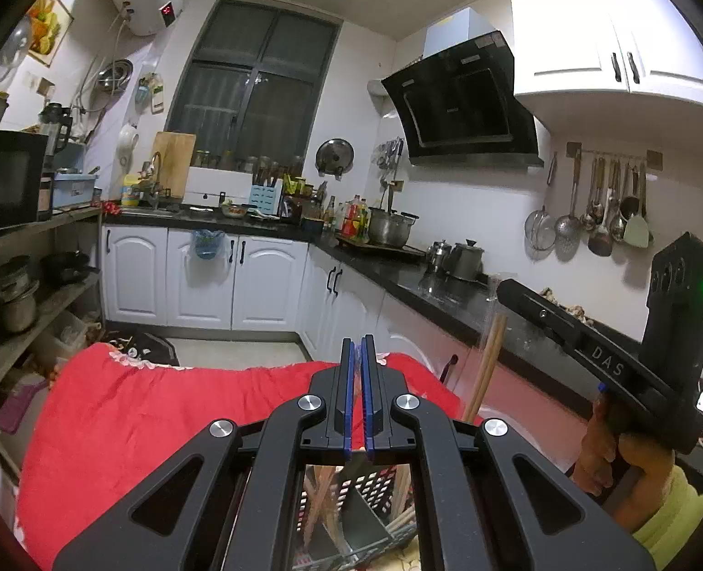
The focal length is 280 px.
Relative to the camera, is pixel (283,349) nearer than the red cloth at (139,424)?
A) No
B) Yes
A
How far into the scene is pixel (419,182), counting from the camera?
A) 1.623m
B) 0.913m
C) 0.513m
A
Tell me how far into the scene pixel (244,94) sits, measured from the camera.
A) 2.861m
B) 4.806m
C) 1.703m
C
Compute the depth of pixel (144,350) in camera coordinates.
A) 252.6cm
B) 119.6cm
B
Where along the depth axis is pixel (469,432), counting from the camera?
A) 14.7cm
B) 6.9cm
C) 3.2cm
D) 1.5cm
B
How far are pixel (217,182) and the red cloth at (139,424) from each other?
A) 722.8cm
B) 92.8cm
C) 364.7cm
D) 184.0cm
D
